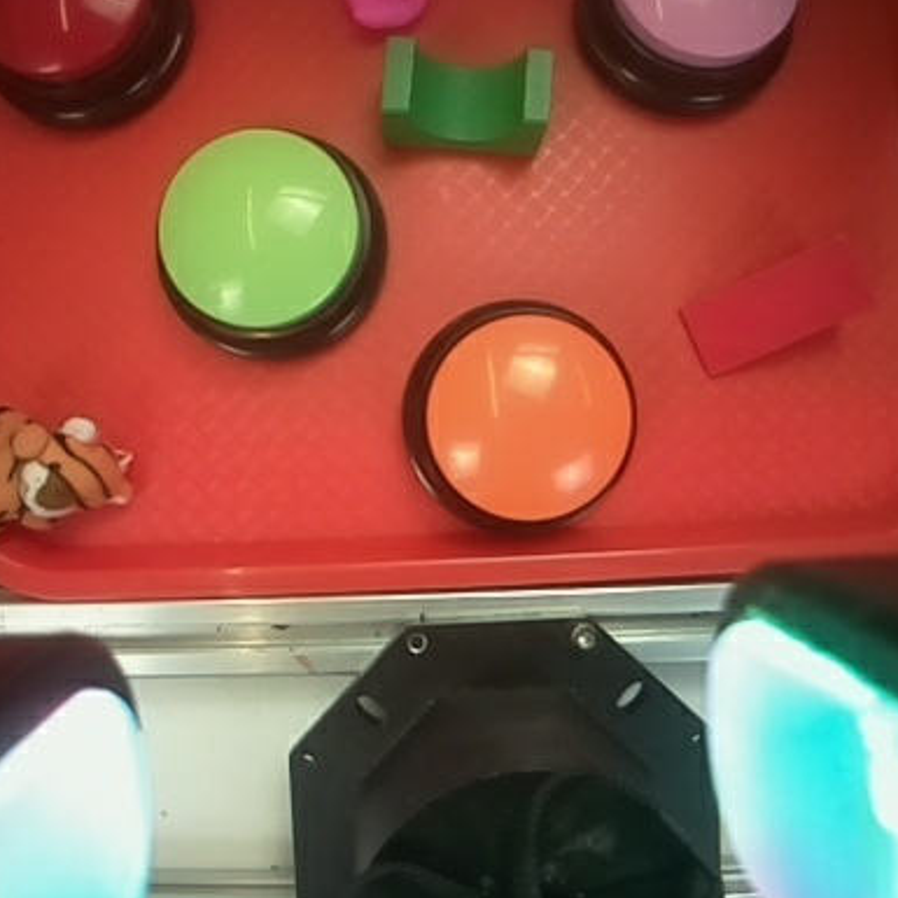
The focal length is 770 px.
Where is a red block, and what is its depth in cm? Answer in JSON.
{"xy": [775, 309], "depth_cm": 29.0}
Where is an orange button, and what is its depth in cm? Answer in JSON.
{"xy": [523, 414], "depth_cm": 25.6}
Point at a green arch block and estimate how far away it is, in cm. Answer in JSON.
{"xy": [467, 94], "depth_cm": 27.8}
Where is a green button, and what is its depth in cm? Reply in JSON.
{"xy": [267, 236], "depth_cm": 26.1}
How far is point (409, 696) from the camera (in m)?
0.266
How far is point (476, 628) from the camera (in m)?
0.269
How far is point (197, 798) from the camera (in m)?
0.281
